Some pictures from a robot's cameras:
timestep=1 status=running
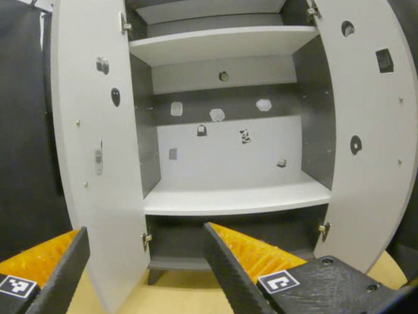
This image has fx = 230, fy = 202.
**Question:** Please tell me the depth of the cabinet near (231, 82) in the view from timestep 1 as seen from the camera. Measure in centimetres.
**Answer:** 73.1 cm

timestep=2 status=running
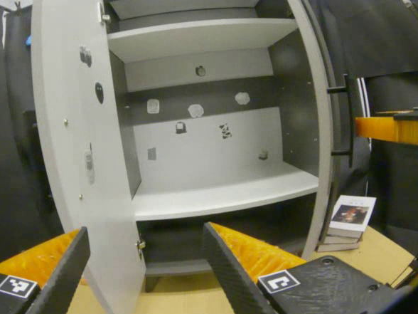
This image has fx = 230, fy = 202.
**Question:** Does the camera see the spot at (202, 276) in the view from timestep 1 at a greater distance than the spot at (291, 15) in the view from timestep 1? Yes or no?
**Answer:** Yes

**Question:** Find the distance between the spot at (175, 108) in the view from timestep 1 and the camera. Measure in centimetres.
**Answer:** 74.7 cm

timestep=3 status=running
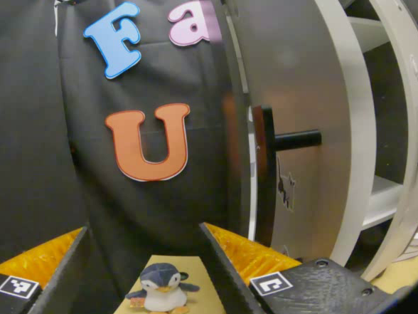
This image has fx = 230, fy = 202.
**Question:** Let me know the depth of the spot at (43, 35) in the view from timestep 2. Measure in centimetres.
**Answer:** 15.4 cm

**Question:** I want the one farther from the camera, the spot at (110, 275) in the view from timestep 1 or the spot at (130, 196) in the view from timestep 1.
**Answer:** The spot at (130, 196) in the view from timestep 1

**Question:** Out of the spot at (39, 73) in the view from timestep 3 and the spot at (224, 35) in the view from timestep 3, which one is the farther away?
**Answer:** The spot at (39, 73) in the view from timestep 3

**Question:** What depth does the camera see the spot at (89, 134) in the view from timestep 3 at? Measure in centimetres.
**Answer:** 90.1 cm

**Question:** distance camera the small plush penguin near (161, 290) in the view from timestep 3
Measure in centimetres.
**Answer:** 54.6 cm

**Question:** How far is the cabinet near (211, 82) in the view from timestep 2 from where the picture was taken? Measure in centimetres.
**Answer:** 71.1 cm

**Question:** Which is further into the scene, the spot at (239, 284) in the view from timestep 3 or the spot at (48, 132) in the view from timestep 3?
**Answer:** The spot at (48, 132) in the view from timestep 3

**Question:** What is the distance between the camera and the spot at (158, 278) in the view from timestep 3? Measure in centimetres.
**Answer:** 54.5 cm

